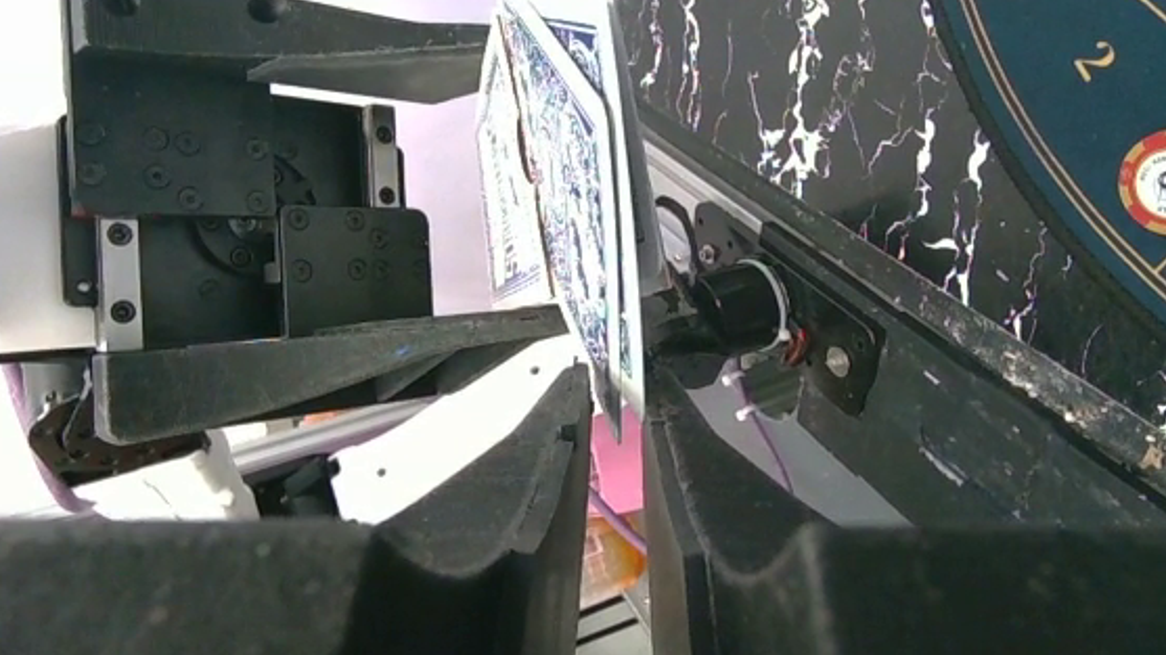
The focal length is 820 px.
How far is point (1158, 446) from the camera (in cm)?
35.9
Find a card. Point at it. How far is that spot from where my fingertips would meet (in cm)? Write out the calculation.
Where the fingertips would meet: at (614, 387), depth ≈ 14.9 cm
Card: at (518, 258), depth ≈ 21.0 cm
Ahead = object depth - fingertip depth = 21.0 - 14.9 = 6.1 cm
Right of the fingertips ≈ -2.5 cm
Down from the fingertips ≈ -2.5 cm
Total distance = √(ahead² + right² + down²) = √(6.1² + (-2.5)² + (-2.5)²) = 7.1 cm
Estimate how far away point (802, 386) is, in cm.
57.9
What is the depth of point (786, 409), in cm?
60.2
